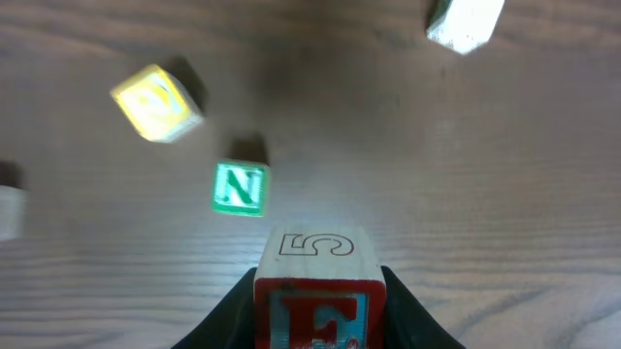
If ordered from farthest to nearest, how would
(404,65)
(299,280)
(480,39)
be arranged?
(404,65), (480,39), (299,280)

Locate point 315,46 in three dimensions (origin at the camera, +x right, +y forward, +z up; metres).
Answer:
(0.002, 0.208, 0.085)

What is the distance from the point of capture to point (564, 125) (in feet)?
0.748

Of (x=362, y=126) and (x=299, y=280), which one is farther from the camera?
(x=362, y=126)

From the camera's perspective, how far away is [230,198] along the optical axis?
7.06 inches

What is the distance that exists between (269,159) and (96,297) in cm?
14.5

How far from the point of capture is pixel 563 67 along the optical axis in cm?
22.5

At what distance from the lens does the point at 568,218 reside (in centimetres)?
23.3

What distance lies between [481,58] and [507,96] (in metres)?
0.033

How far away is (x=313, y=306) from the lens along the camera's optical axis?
0.232 feet

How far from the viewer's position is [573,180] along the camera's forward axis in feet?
0.760

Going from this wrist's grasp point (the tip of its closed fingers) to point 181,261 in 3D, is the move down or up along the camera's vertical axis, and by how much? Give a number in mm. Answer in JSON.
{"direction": "down", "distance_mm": 24}

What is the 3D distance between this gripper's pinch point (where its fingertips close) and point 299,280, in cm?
2.8

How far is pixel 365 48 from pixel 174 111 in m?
0.128

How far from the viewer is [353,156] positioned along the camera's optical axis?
21.5 cm

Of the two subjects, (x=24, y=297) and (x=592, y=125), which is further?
(x=592, y=125)

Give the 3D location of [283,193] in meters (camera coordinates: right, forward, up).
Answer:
(-0.020, 0.213, -0.013)

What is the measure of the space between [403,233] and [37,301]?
0.246m

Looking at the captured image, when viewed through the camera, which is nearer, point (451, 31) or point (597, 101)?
point (451, 31)

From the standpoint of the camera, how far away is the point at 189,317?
21.2cm

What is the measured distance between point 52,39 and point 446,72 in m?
0.255

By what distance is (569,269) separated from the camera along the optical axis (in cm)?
23.6

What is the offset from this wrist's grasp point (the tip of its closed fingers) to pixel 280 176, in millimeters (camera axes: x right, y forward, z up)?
(-21, 116, 32)

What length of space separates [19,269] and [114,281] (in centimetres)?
5.7

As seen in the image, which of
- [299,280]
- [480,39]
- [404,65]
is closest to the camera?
[299,280]

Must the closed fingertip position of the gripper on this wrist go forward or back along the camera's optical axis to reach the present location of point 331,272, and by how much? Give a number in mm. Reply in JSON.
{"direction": "back", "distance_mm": 23}

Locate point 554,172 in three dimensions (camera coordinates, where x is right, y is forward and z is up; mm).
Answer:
(178, 230, 2)
